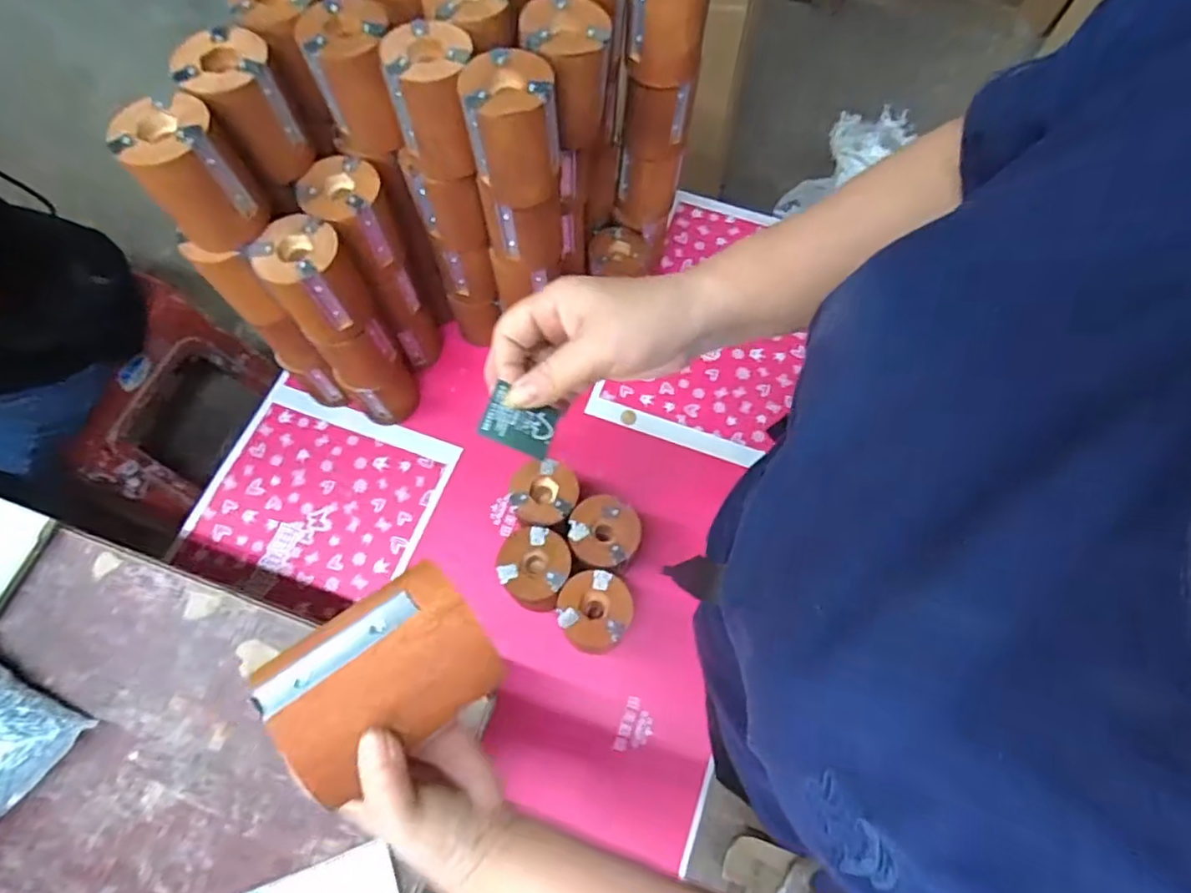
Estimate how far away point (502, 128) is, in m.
0.511
